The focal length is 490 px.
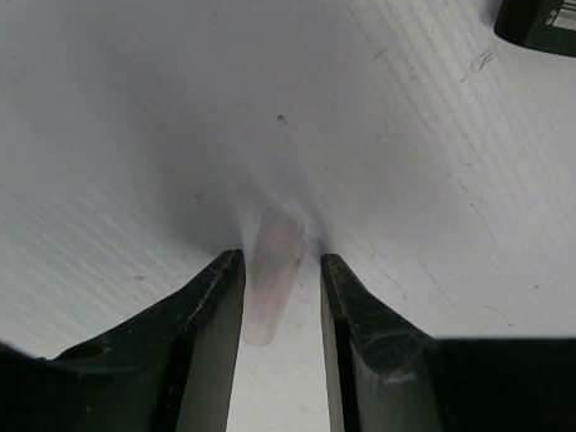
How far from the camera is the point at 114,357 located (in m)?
0.071

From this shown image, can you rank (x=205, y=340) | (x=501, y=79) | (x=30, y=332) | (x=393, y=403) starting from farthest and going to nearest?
(x=30, y=332) → (x=501, y=79) → (x=205, y=340) → (x=393, y=403)

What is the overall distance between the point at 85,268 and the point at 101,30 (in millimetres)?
74

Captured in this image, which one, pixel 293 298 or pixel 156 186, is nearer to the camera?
pixel 156 186

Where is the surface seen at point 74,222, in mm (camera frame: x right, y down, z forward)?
(-62, 2, 144)

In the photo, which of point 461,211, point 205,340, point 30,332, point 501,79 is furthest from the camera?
point 30,332

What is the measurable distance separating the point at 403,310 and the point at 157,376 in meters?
0.116

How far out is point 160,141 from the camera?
130mm

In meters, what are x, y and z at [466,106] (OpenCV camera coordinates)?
(0.046, -0.028, 0.126)

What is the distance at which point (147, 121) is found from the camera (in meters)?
0.127

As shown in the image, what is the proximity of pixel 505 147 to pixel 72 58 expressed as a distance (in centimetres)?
11.4

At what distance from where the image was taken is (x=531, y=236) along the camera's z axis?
0.150 meters

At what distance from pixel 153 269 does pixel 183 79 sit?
0.062 meters

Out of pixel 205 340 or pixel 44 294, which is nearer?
pixel 205 340

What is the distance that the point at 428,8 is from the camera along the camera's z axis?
4.41 inches

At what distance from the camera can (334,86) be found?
0.122 metres

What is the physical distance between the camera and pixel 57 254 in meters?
0.150

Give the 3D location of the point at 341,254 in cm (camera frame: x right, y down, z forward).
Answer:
(1.7, 1.2, 15.3)

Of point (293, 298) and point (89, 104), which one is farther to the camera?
point (293, 298)

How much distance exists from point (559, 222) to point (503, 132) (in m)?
0.039

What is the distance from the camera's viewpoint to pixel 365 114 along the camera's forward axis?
0.416 ft

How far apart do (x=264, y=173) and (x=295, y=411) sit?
0.355 feet

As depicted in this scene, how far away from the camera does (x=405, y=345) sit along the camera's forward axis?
77mm
